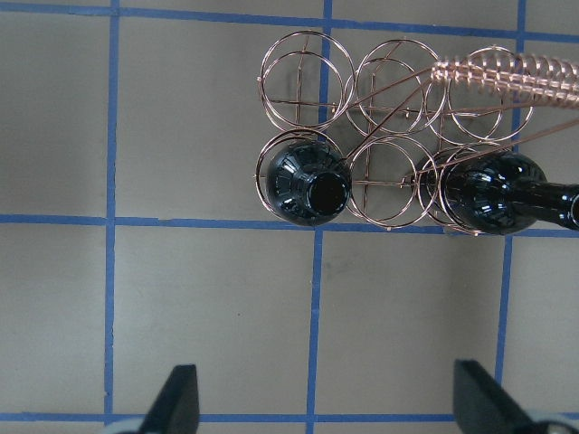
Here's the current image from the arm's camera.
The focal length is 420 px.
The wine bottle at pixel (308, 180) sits 248 millimetres from the camera.
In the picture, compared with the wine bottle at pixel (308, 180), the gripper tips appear lower.
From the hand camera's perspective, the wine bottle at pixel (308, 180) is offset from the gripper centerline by 72 millimetres up.
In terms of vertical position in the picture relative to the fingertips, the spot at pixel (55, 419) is further down.
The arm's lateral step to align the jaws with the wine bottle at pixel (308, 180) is 2 millimetres left.
